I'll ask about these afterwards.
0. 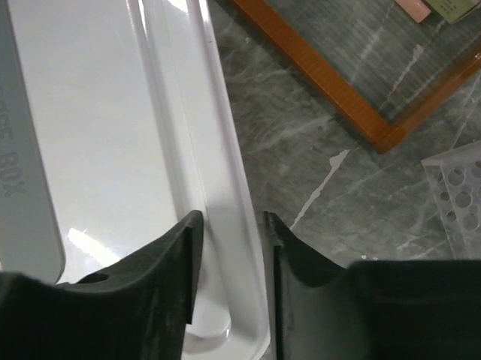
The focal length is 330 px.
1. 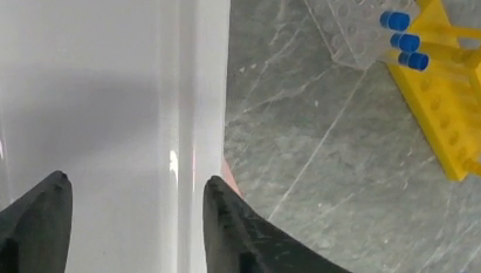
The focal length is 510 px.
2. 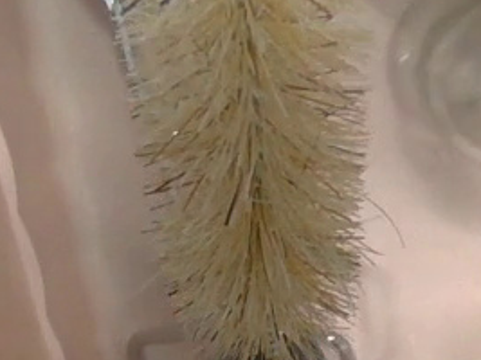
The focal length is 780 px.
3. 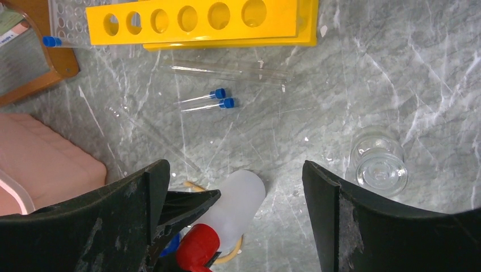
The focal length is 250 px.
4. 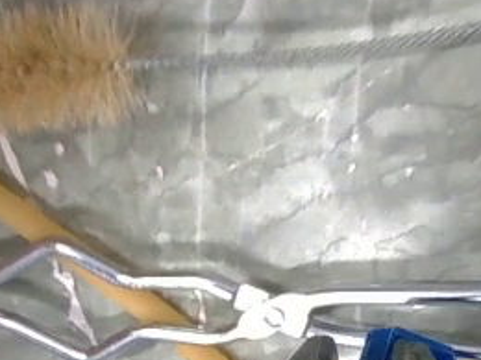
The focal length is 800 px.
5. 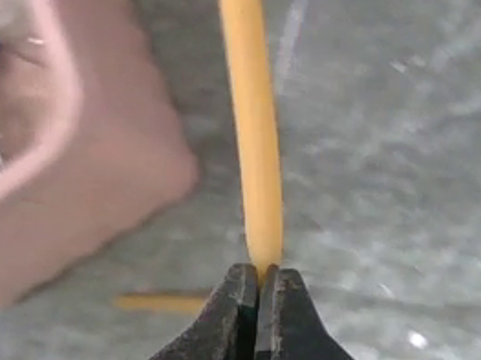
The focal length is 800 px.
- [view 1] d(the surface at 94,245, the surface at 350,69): 13.9 in.
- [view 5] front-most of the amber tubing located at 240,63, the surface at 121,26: The amber tubing located at 240,63.
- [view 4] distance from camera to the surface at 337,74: 6.8 in.
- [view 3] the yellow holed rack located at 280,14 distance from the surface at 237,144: 7.5 in.
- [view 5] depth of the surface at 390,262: 15.9 in.
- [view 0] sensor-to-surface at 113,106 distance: 5.9 in.
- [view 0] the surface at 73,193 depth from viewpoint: 6.0 in.
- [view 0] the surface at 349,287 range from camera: 1.6 in.
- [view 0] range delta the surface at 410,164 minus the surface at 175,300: 7.5 in.
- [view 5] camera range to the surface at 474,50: 16.1 in.
